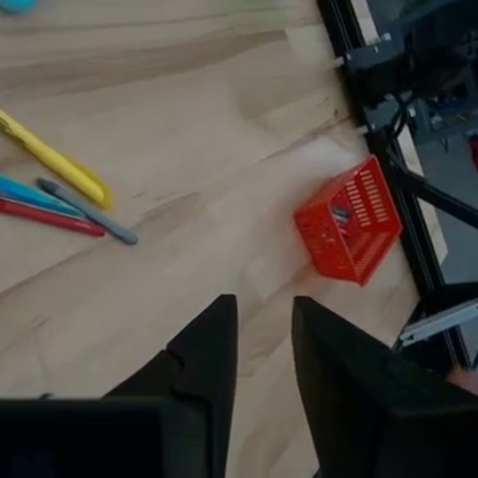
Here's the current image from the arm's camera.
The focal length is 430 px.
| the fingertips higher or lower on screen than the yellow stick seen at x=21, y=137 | lower |
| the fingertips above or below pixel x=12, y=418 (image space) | above |
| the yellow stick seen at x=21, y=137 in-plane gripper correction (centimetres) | 15.4 left, 2.3 up |
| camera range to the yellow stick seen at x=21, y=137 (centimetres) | 29.5 |
